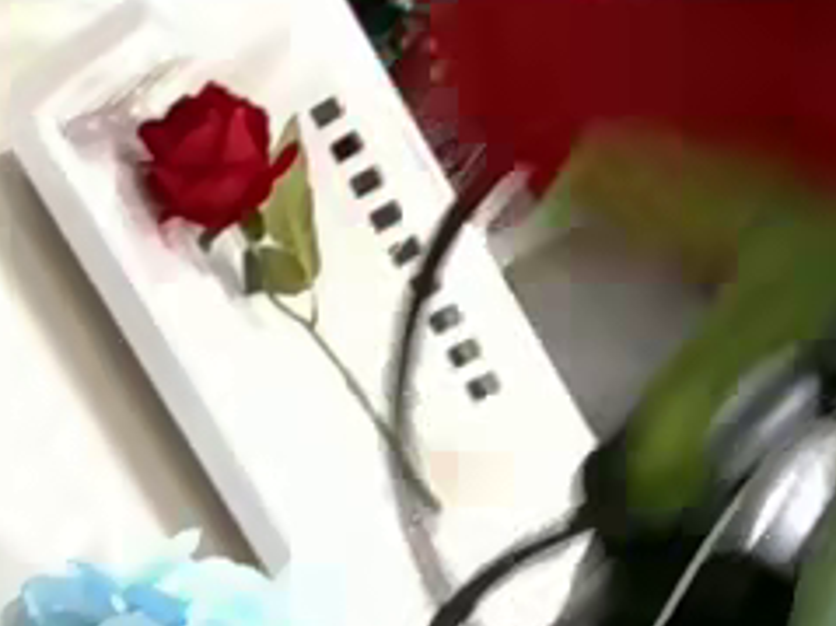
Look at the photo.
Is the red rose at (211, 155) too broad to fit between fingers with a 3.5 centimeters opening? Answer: Yes
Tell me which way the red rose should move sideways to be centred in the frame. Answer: Right
